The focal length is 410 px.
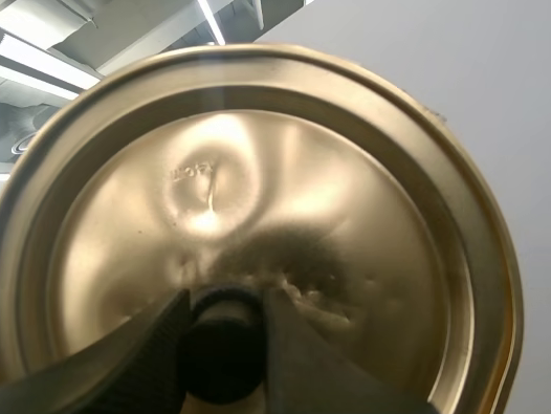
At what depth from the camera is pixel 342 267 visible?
0.459 ft

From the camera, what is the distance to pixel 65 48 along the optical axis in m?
1.971

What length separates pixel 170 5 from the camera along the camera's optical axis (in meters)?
2.061

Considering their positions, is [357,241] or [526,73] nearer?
[357,241]

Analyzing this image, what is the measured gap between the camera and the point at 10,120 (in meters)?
2.115

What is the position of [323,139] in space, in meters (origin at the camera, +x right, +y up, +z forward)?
(0.017, 0.024, 0.143)

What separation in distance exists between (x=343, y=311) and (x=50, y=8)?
2083 millimetres

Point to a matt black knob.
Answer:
[224,352]

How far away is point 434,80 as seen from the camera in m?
0.308

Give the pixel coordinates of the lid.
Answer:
(273, 195)

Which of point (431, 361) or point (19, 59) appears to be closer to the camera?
point (431, 361)

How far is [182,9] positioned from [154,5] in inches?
6.72

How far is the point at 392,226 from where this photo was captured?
14.1 centimetres

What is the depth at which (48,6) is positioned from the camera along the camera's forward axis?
172.1cm

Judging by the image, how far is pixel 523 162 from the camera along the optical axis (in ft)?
1.031

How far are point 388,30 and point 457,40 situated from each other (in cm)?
5.3

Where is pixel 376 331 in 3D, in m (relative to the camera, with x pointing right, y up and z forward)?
(0.034, -0.043, 0.140)

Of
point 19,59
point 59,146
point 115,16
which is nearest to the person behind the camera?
point 59,146

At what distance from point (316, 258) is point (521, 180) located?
252 mm
